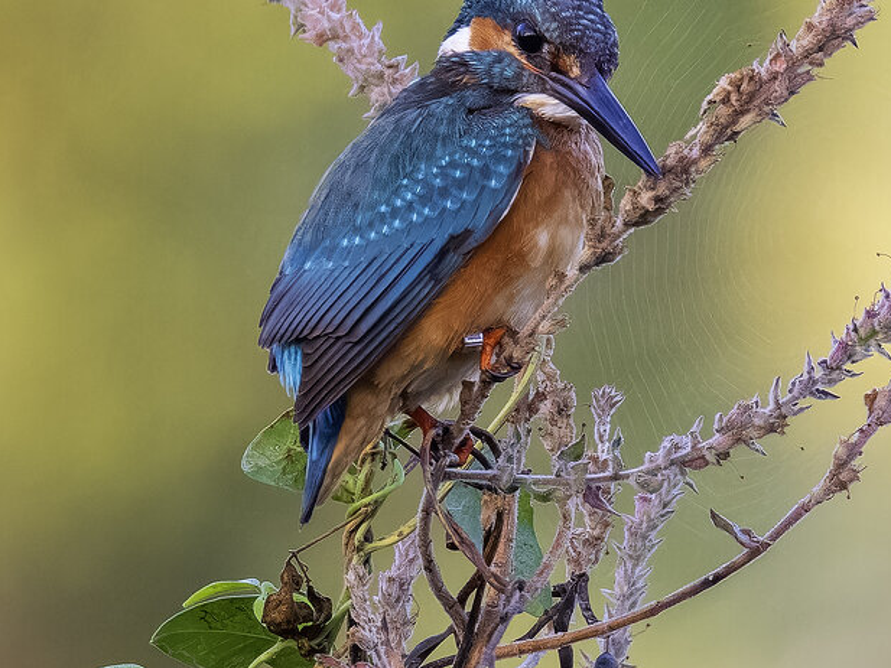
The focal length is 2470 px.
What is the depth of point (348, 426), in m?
0.51
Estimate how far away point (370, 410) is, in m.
0.52
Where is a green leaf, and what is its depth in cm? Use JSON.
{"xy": [223, 639], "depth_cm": 47.3}
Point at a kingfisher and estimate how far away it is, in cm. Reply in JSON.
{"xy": [448, 217], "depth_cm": 53.8}
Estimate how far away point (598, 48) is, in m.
0.51
